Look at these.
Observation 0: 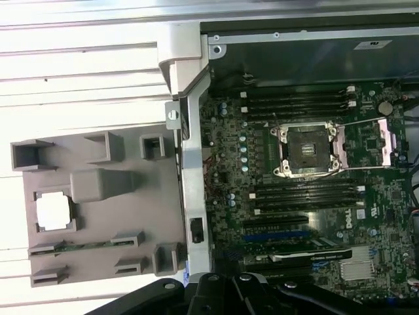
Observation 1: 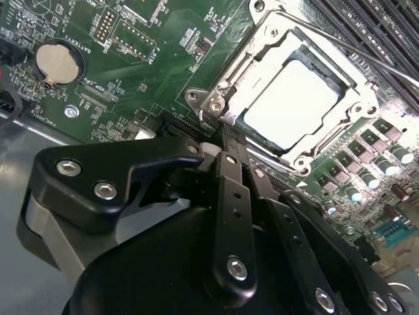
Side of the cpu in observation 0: left.
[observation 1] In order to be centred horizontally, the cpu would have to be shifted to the left.
